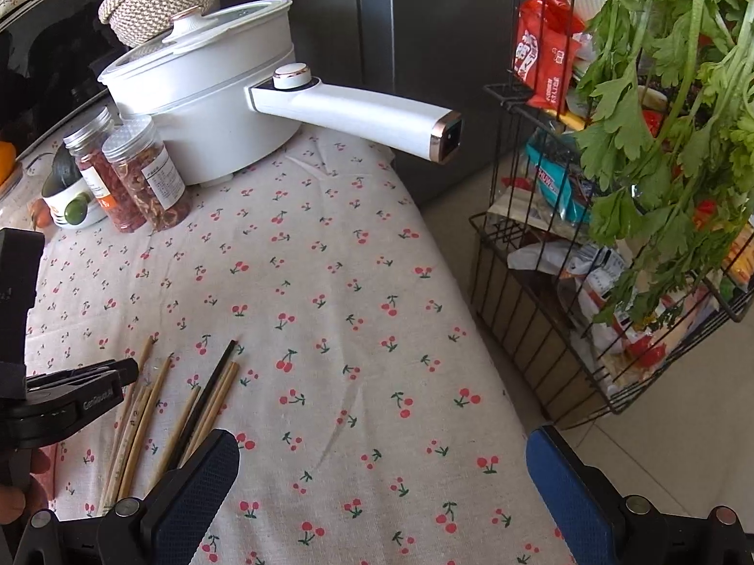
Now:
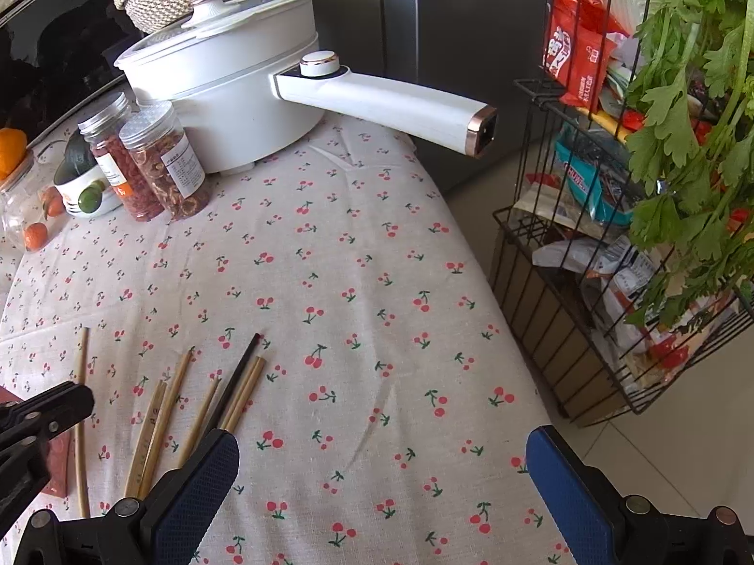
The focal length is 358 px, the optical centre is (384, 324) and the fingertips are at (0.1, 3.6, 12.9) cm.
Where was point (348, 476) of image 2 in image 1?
[316, 477]
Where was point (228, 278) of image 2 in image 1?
[205, 287]
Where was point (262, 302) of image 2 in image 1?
[237, 309]
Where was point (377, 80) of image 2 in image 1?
[348, 91]
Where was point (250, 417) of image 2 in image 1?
[224, 420]
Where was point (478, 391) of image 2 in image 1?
[443, 393]
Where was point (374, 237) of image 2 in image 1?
[345, 245]
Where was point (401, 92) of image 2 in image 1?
[370, 102]
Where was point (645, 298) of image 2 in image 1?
[613, 296]
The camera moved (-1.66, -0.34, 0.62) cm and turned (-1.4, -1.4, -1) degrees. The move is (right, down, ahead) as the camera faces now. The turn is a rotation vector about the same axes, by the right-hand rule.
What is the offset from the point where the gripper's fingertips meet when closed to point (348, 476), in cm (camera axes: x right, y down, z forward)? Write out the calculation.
In image 1: (316, 477)
Lens distortion: too large to triangulate
Estimated depth ≈ 20.1 cm
Right of the camera ≈ -2.2 cm
Down from the camera ≈ 9.2 cm
From the fingertips = (right, down, depth) - fingertips = (-2.2, 9.2, 20.1) - (0.1, 3.6, 12.9) = (-2.3, 5.6, 7.2) cm
If I closed now, would that point be between the fingertips? no
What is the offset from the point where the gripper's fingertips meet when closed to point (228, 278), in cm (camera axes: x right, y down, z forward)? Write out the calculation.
In image 1: (205, 287)
Lens distortion: too large to triangulate
Estimated depth ≈ 28.3 cm
Right of the camera ≈ -13.4 cm
Down from the camera ≈ -3.9 cm
From the fingertips = (right, down, depth) - fingertips = (-13.4, -3.9, 28.3) - (0.1, 3.6, 12.9) = (-13.5, -7.5, 15.4) cm
If I closed now, would that point be between the fingertips? no
